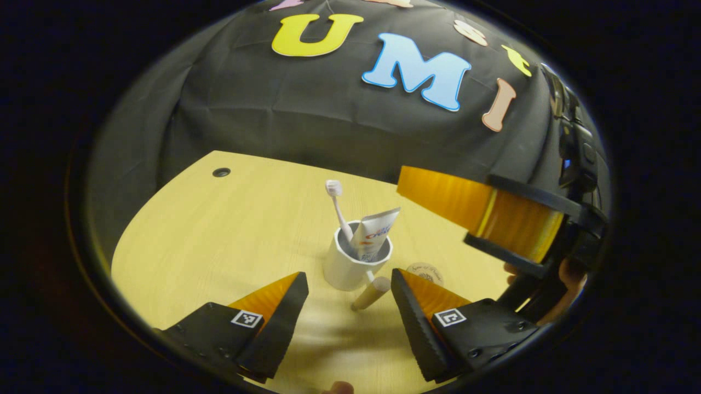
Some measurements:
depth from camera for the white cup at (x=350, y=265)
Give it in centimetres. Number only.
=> 20.9
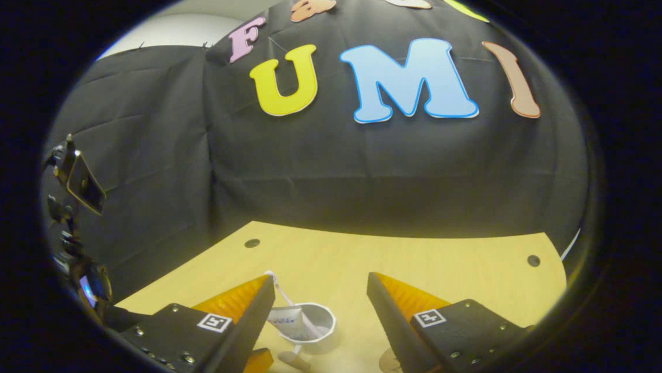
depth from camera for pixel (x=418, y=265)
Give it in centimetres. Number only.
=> 39.2
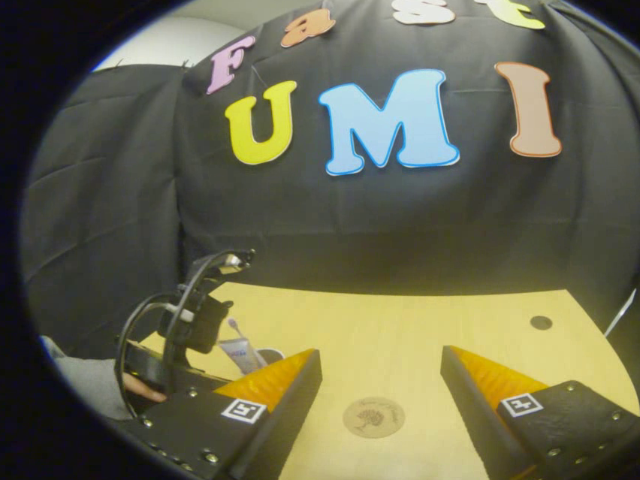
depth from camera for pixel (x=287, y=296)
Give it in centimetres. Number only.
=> 76.1
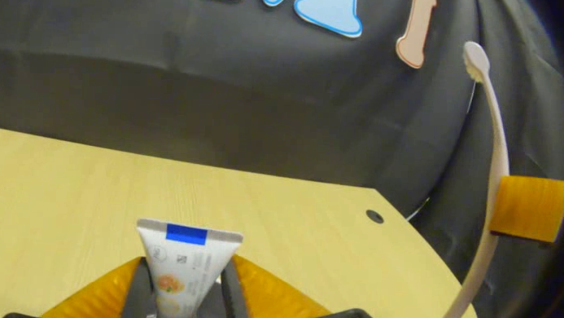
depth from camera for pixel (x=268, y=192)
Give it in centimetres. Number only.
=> 53.1
